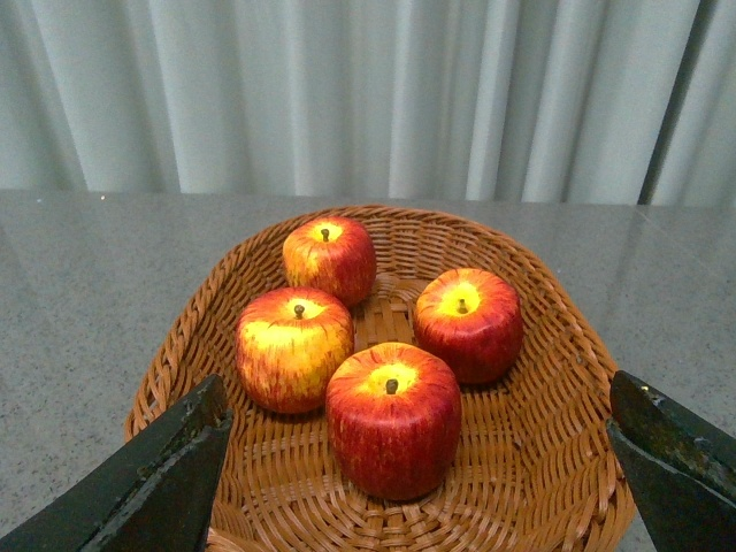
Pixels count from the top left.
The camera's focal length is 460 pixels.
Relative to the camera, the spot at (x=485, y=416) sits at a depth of 27.7 centimeters.
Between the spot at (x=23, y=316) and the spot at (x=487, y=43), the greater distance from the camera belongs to the spot at (x=487, y=43).
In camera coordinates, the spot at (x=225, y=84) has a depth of 59.9 centimeters.
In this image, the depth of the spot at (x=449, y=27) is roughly 56.0 centimeters.
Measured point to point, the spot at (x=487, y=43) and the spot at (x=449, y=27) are 5.2 centimeters apart.
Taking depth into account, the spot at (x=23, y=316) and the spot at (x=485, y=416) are 38.3 centimeters apart.
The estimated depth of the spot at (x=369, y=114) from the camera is 62.1 centimeters.
